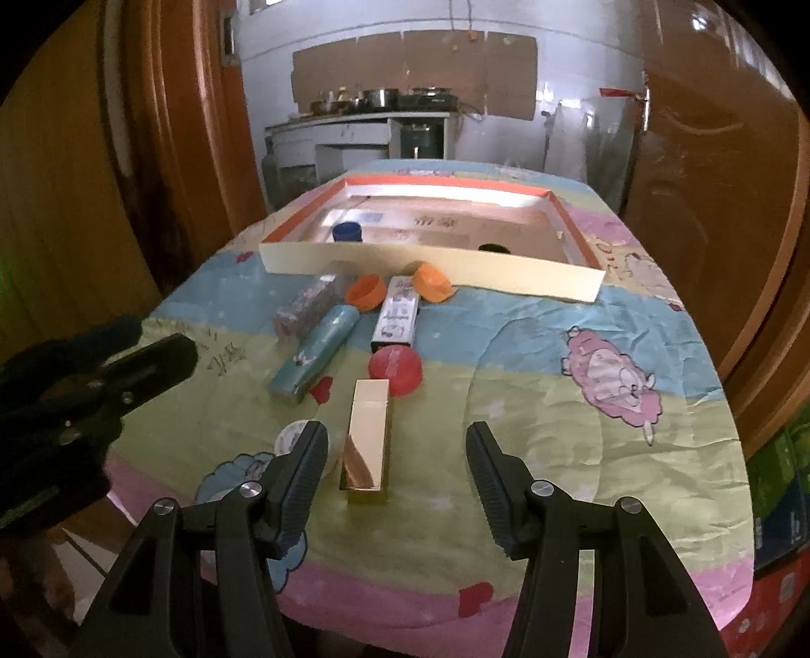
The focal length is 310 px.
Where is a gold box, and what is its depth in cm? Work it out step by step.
Pixel: (366, 446)
Opposite edges: (345, 438), (389, 441)
Size in the image = √((389 - 345)² + (441 - 438)²) = 44 px
Actual size ≈ 2.0 cm
Depth = focal length · actual size / size in the image = 310 · 2.0 / 44 = 14.1 cm
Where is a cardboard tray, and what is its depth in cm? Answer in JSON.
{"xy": [506, 274], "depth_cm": 22.6}
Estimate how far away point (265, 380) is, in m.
0.183
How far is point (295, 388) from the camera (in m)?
0.166
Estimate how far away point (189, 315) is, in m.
0.236
